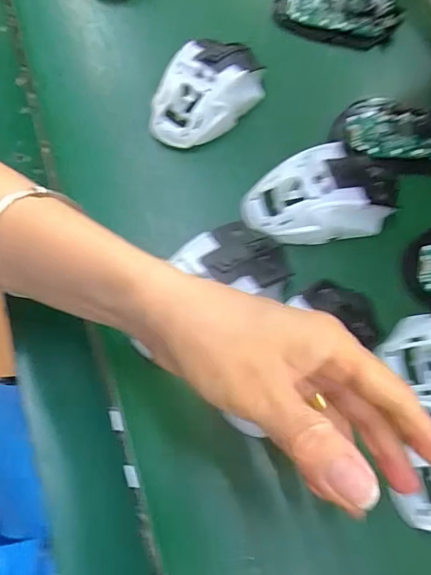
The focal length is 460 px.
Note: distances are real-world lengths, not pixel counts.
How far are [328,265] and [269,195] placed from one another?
0.221ft

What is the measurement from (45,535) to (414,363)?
0.24m

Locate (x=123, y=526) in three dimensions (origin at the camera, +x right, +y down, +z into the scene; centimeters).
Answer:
(-5.3, 13.6, 26.2)

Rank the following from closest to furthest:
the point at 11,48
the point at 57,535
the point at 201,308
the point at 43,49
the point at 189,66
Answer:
the point at 201,308, the point at 57,535, the point at 189,66, the point at 11,48, the point at 43,49

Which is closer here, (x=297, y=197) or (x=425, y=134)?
(x=297, y=197)

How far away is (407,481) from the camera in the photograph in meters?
0.23

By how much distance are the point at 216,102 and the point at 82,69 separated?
21.6cm

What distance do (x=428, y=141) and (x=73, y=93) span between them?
0.38 metres

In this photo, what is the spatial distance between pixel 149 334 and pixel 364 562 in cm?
19.3

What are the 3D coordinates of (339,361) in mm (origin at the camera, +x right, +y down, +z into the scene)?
(52, 31, 193)

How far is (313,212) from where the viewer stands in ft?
1.05

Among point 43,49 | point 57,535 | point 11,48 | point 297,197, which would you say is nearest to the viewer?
point 57,535

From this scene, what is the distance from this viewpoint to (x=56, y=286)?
23.4 centimetres

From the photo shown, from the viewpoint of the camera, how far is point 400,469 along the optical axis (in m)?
0.23

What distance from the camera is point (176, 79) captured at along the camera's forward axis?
14.18 inches

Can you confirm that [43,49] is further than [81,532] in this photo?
Yes

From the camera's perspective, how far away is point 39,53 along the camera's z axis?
46.9cm

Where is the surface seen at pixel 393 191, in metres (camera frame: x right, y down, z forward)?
(0.132, -0.071, 0.340)

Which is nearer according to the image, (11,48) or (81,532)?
(81,532)

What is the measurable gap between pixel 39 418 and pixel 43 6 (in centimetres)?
39.1

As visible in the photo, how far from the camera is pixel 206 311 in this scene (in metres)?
0.19

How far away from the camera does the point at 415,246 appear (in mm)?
338

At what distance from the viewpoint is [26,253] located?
0.23 m
